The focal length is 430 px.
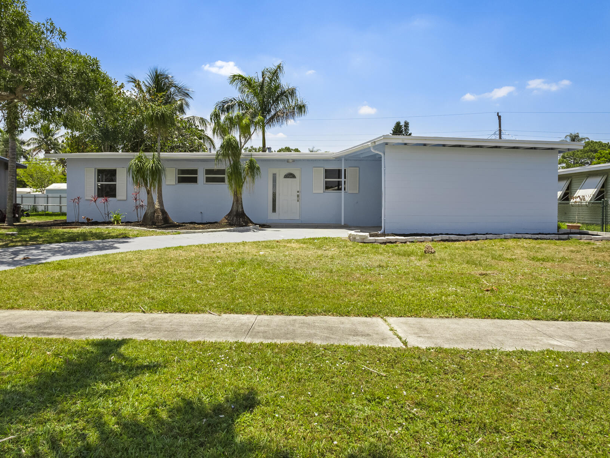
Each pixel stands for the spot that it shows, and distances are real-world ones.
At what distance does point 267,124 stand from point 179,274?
2006 centimetres

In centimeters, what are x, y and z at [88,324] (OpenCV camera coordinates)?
(-228, 100, 434)

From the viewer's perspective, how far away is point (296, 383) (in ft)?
10.1

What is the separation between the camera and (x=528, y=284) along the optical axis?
6858 millimetres

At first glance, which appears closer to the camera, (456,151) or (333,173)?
(456,151)

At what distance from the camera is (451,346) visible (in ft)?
13.1

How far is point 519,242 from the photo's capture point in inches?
484

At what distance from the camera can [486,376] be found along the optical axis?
335 centimetres

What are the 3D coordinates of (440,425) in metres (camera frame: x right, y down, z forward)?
(0.78, 1.14, 2.62)

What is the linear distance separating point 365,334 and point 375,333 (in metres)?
0.12

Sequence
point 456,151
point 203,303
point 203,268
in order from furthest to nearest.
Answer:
point 456,151 → point 203,268 → point 203,303

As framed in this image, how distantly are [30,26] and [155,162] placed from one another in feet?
17.8

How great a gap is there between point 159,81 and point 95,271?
75.7 feet

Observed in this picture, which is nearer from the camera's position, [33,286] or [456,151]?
[33,286]

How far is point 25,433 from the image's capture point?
2295mm

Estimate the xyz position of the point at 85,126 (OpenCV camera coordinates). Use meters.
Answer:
(-7.37, -3.43, 13.71)

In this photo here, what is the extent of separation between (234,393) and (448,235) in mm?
11274

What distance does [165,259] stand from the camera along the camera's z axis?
8302 mm

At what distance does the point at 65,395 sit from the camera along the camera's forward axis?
275 cm

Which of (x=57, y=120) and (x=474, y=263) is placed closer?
(x=474, y=263)

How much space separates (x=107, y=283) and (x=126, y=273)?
727 mm

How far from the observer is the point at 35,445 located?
220 cm

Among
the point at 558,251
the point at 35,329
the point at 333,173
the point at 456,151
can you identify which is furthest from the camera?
the point at 333,173
